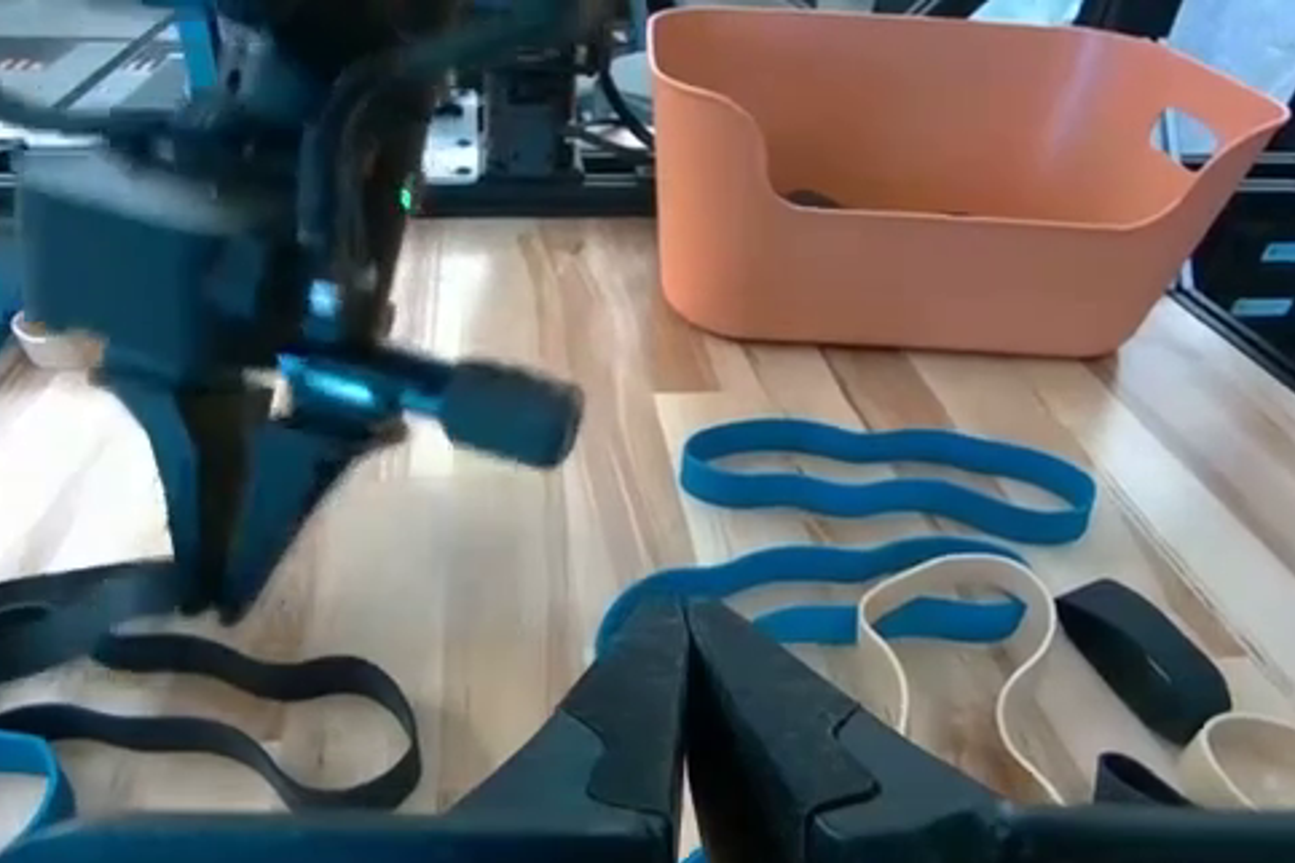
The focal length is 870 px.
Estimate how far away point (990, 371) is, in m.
0.422
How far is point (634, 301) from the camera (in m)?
0.464
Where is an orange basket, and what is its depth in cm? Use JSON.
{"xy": [1012, 229], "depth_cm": 38.1}
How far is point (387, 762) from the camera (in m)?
0.240
